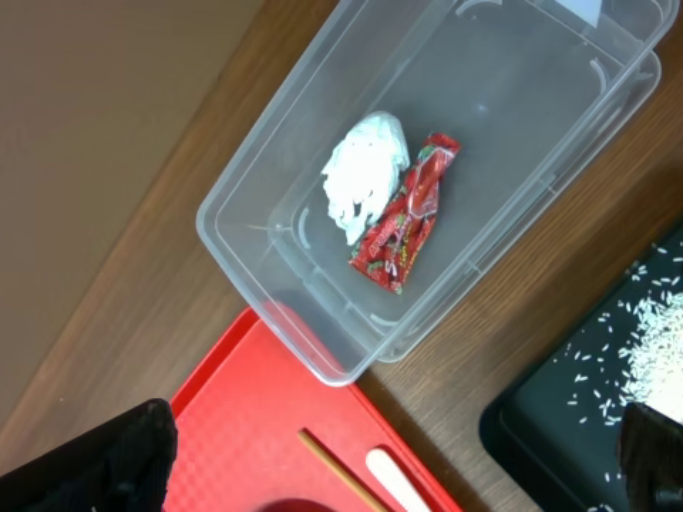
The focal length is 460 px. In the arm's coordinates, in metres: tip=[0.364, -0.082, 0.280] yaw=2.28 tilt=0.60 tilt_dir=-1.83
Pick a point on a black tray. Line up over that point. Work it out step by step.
Black tray: pixel (552, 450)
Going straight down, the gripper lands at: (529, 319)
Error right in the image ≈ 0.018 m
Error up in the image ≈ -0.099 m
Image right, in the arm's axes = (cos(yaw), sin(yaw)) = (cos(2.28), sin(2.28)) = (-0.651, 0.759)
Image up, in the arm's axes = (-sin(yaw), cos(yaw)) = (-0.759, -0.651)
Move = error right × image right + error up × image up = 0.018 × (-0.651, 0.759) + (-0.099) × (-0.759, -0.651) = (0.063, 0.078) m
Target = tip + move = (0.364, -0.082) + (0.063, 0.078) = (0.427, -0.004) m
Distance to move = √(0.063² + 0.078²) = 0.100 m
Lined up before the move (within 0.02 m)? 0.100 ≥ 0.02, so no
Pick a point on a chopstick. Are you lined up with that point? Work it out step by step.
Chopstick: pixel (306, 438)
Going straight down, the gripper lands at: (529, 319)
Error right in the image ≈ -0.201 m
Error up in the image ≈ -0.119 m
Image right, in the arm's axes = (cos(yaw), sin(yaw)) = (cos(2.28), sin(2.28)) = (-0.651, 0.759)
Image up, in the arm's axes = (-sin(yaw), cos(yaw)) = (-0.759, -0.651)
Move = error right × image right + error up × image up = -0.201 × (-0.651, 0.759) + (-0.119) × (-0.759, -0.651) = (0.221, -0.075) m
Target = tip + move = (0.364, -0.082) + (0.221, -0.075) = (0.585, -0.157) m
Distance to move = √(0.221² + (-0.075)²) = 0.233 m
Lined up (within 0.02 m)? 0.233 ≥ 0.02, so no
